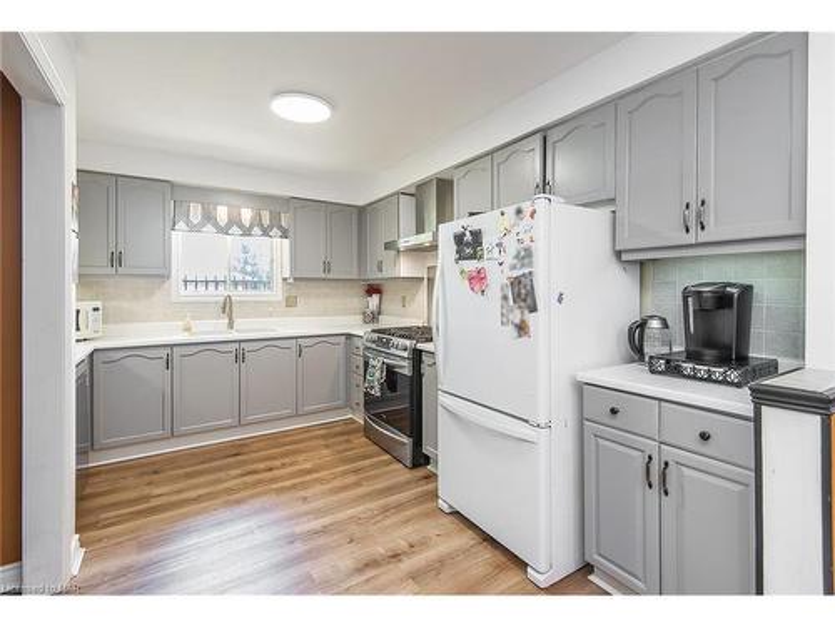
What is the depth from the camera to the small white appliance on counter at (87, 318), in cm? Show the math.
Edges: (89, 300), (89, 339)
Physical size parallel to the image plane ~ 27.8 cm
Size in the image = 339 - 300 = 39 px
Focal length ~ 420 px
Distance from the camera = focal length * physical size / size in the image = 420 * 27.8 / 39 = 299.4 cm
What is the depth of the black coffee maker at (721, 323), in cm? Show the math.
Edges: (717, 281), (717, 363)
Physical size parallel to the image plane ~ 32.0 cm
Size in the image = 363 - 281 = 82 px
Distance from the camera = focal length * physical size / size in the image = 420 * 32.0 / 82 = 163.9 cm
